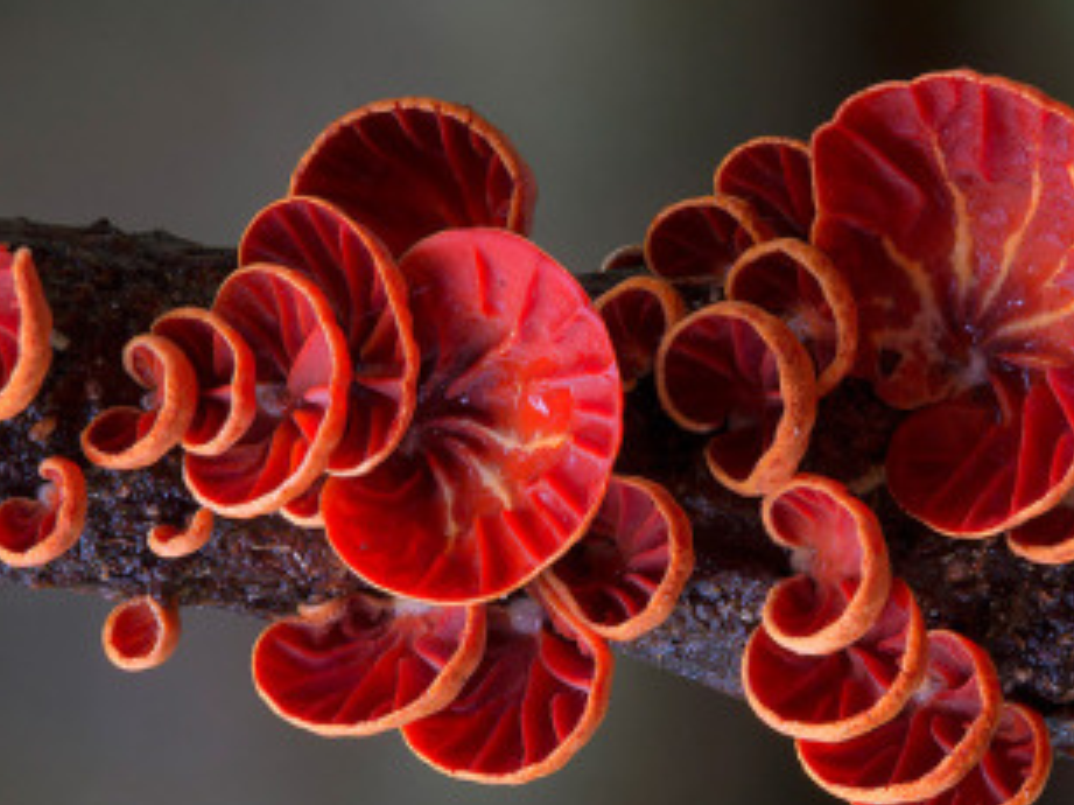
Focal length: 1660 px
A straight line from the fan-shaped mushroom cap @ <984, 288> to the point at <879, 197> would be 0.3 inches long.
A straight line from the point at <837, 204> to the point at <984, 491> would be 0.7 inches long.
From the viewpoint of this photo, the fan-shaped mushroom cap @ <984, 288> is 3.7 inches away.
